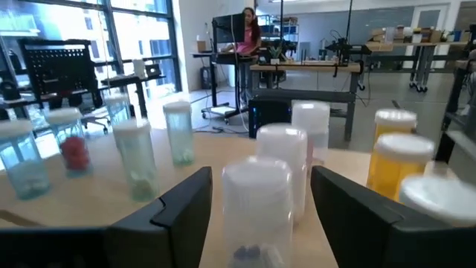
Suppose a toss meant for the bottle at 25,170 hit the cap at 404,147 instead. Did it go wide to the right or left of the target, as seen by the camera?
Right
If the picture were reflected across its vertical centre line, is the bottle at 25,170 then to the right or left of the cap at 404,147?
Right
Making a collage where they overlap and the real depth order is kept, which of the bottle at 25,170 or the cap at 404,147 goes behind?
The bottle
